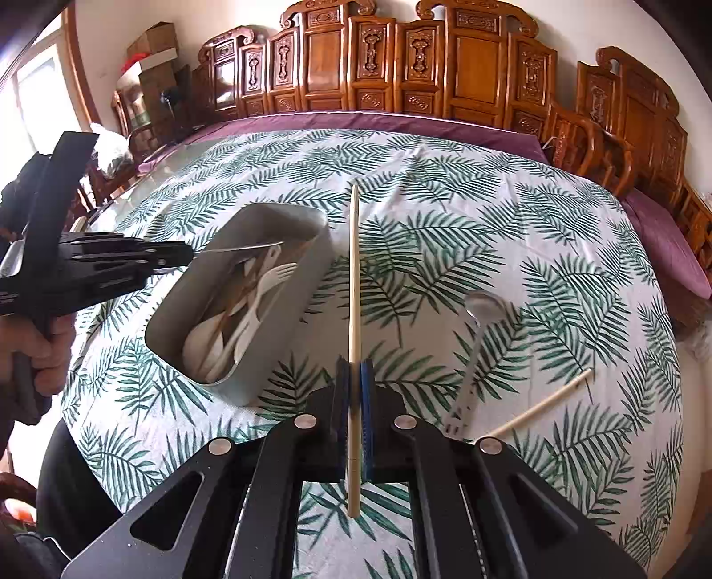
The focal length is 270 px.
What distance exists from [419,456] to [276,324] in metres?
0.175

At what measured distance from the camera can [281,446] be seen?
0.223 feet

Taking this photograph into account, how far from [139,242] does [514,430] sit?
345 millimetres

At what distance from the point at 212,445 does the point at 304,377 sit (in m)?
0.163

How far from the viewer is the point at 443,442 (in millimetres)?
68

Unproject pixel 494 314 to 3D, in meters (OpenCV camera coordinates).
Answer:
(0.137, 0.014, 0.245)

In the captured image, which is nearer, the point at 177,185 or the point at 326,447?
the point at 326,447

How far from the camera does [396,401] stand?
3.70 inches

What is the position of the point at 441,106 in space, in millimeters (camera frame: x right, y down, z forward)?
(370, -827, 909)

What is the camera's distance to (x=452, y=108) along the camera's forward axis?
35.23 inches

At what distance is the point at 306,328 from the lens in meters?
0.256

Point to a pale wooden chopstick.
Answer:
(354,267)

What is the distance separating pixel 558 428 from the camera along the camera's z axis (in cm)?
17.0

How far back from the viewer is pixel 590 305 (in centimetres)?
23.6

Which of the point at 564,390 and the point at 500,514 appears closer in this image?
the point at 500,514

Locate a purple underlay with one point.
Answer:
[658,232]

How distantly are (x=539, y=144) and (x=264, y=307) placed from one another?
1124 mm

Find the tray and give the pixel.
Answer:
(276, 339)

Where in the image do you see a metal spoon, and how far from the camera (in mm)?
(478,330), 237 mm

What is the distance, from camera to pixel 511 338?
8.99 inches

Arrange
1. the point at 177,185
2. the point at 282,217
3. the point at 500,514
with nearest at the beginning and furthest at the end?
the point at 500,514 → the point at 282,217 → the point at 177,185

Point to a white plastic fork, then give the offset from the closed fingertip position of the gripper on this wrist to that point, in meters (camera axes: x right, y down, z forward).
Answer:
(276, 274), offset (-0.082, -0.064, 0.147)
